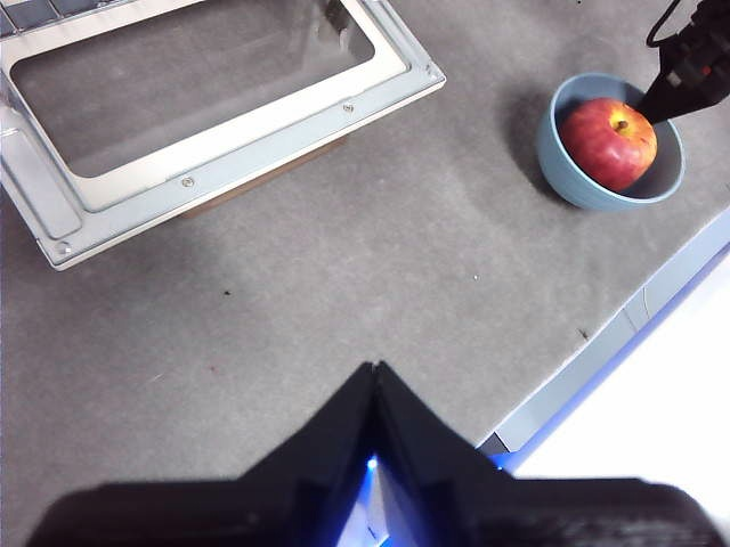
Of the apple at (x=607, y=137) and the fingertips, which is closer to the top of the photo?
The apple at (x=607, y=137)
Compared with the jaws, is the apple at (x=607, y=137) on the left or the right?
Right
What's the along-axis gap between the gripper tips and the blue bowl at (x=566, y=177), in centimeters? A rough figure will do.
29cm
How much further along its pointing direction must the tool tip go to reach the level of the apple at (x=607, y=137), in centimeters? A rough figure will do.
30cm
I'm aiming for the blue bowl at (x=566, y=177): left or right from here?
Right
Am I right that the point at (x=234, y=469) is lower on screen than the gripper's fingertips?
Yes
